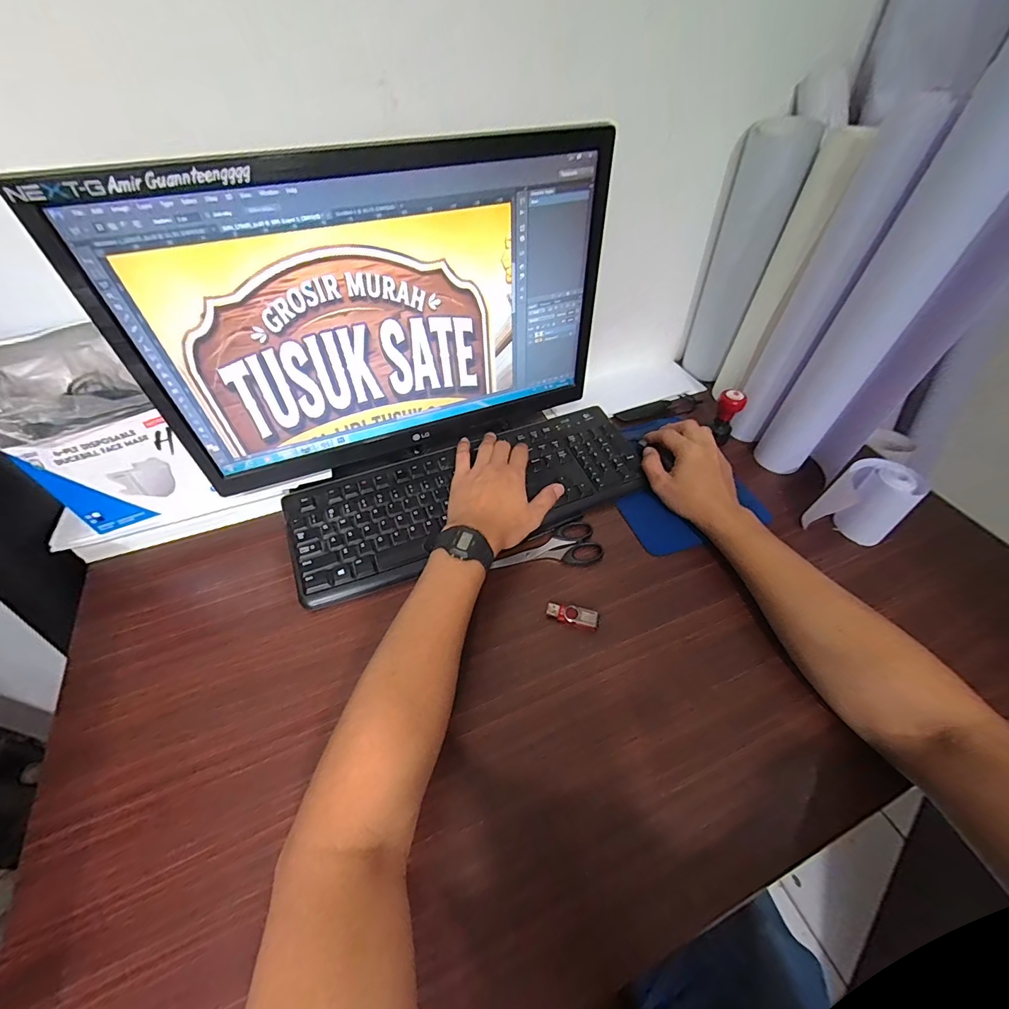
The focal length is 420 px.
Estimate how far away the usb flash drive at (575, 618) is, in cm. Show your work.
Opposite edges: (545, 609), (599, 622)
Physical size: about 5.7 cm
Size in pixels = sqrt((599 - 545)^2 + (622 - 609)^2) = 56 px
Depth = focal length * physical size / size in pixels = 420 * 5.7 / 56 = 42.8 cm
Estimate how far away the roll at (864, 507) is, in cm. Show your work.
Opposite edges: (801, 523), (927, 489)
Physical size: about 14.9 cm
Size in pixels = sqrt((927 - 801)^2 + (523 - 489)^2) = 131 px
Depth = focal length * physical size / size in pixels = 420 * 14.9 / 131 = 47.8 cm
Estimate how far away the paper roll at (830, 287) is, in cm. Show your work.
Opposite edges: (942, 92), (732, 435)
Physical size: about 46.5 cm
Size in pixels = sqrt((942 - 732)^2 + (435 - 92)^2) = 402 px
Depth = focal length * physical size / size in pixels = 420 * 46.5 / 402 = 48.6 cm
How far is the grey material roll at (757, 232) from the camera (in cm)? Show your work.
Opposite edges: (797, 116), (685, 370)
Physical size: about 39.7 cm
Size in pixels = sqrt((797 - 685)^2 + (370 - 116)^2) = 278 px
Depth = focal length * physical size / size in pixels = 420 * 39.7 / 278 = 60.0 cm
